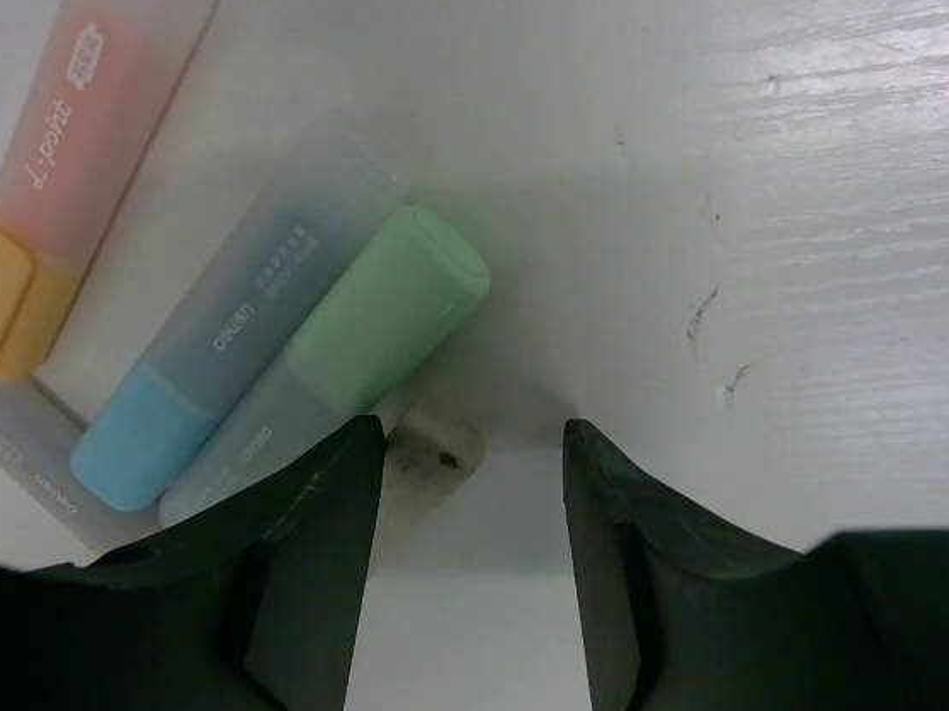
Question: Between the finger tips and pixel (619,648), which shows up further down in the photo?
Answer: Pixel (619,648).

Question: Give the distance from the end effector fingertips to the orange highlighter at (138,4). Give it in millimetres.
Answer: 106 millimeters.

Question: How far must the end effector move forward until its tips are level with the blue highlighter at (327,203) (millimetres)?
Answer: 25 millimeters.

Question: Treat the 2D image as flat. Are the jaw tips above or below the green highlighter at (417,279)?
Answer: Below.

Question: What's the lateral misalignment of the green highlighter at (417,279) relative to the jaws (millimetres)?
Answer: Left 9 millimeters.

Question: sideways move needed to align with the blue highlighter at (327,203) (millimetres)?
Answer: Left 27 millimeters.

